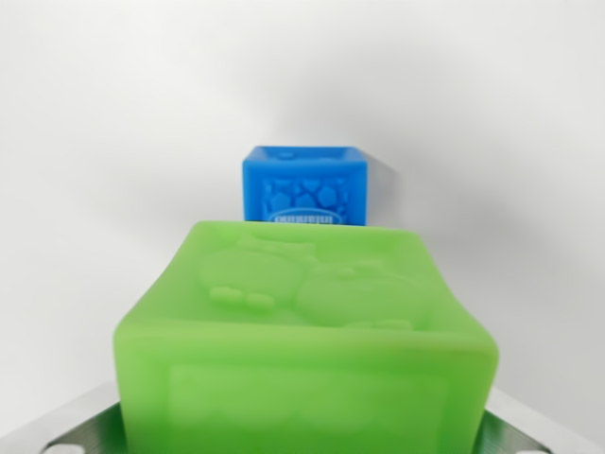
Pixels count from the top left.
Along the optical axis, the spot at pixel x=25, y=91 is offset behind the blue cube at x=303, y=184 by 1.5 inches.
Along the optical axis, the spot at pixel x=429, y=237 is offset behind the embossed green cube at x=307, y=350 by 7.6 inches.
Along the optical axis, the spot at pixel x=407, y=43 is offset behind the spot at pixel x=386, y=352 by 6.5 inches.
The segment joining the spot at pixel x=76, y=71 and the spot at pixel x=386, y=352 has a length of 9.3 inches.
